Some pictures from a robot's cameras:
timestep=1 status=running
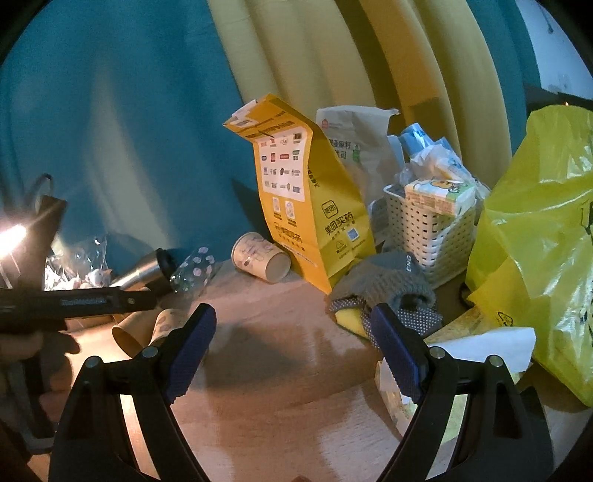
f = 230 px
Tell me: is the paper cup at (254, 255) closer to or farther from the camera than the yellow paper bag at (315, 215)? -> Farther
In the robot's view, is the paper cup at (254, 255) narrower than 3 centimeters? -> No
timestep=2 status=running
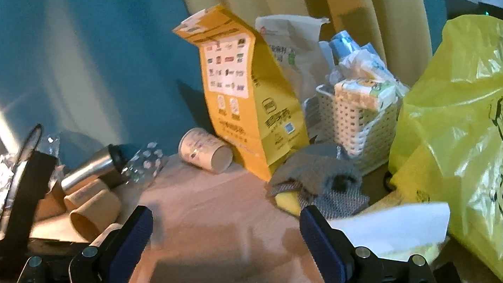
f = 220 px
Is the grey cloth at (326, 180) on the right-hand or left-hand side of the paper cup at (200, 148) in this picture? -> Right
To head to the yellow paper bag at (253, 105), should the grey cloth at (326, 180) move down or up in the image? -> Up
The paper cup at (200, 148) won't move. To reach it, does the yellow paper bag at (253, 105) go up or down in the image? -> Down
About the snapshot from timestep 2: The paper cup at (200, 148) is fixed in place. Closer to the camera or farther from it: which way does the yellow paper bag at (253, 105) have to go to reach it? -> Farther
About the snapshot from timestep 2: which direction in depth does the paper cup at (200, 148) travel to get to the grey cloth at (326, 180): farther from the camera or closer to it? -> Closer
